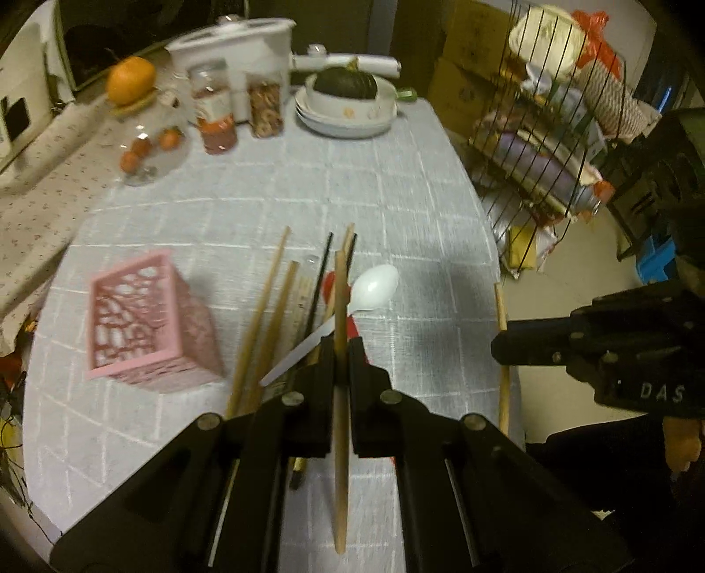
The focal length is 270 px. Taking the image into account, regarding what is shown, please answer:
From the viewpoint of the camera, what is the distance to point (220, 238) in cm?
28.1

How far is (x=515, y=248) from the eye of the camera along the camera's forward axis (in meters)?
0.497

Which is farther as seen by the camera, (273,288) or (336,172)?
(336,172)

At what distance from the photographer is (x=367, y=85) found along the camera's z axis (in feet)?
1.083

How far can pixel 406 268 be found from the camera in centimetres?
28.2

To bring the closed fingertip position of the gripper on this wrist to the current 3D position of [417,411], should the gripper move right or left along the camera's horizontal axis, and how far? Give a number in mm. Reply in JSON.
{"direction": "right", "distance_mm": 23}

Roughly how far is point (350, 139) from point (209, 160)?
224 mm

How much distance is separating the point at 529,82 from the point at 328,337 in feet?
1.725

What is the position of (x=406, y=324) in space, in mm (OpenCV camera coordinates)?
(62, 44, 249)

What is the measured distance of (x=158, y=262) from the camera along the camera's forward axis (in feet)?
0.501

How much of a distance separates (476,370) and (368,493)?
0.497ft

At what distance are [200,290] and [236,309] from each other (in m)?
0.046

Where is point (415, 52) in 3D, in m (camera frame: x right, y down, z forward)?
(0.236, -0.705, 0.606)

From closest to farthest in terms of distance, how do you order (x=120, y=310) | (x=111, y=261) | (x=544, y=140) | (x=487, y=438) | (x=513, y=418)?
(x=487, y=438)
(x=120, y=310)
(x=513, y=418)
(x=111, y=261)
(x=544, y=140)

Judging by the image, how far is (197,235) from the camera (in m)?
0.279

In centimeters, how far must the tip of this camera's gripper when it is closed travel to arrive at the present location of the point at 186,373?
12.3

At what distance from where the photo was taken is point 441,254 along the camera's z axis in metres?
0.296

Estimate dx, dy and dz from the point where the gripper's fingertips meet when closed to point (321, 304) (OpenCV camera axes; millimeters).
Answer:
(-17, -10, 121)

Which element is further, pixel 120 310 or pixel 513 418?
pixel 513 418

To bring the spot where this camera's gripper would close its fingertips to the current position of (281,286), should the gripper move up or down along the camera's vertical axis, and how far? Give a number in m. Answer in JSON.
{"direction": "up", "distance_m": 0.027}

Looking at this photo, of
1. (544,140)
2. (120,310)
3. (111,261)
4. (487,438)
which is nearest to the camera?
(487,438)

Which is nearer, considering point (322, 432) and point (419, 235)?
point (322, 432)

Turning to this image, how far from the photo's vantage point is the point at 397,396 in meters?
0.077

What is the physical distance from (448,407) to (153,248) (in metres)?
0.357

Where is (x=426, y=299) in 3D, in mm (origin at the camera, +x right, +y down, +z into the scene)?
(87, 22, 264)

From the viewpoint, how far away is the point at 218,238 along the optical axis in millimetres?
280

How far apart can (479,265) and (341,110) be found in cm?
28.7
